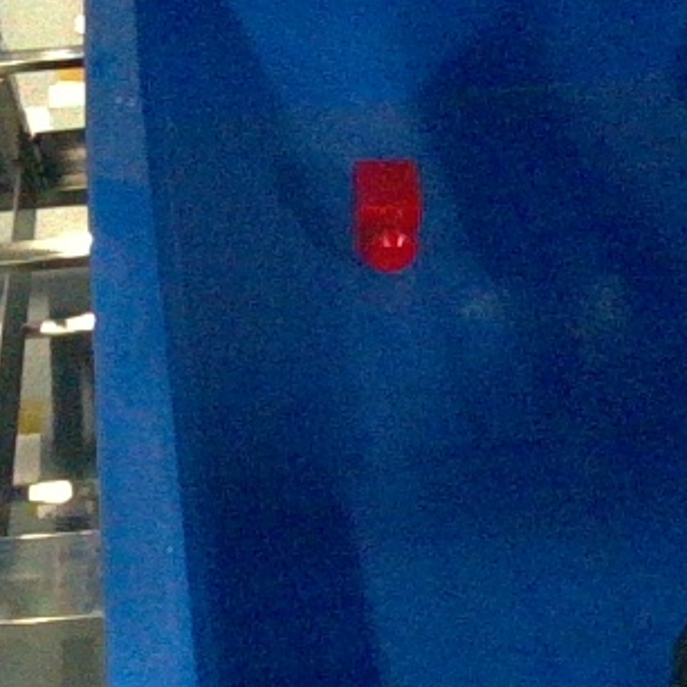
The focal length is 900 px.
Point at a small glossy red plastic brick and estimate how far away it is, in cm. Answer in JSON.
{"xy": [385, 185], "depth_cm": 46.0}
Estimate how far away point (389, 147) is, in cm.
52.2
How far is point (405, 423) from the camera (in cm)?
41.0
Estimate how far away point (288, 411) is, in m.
0.416
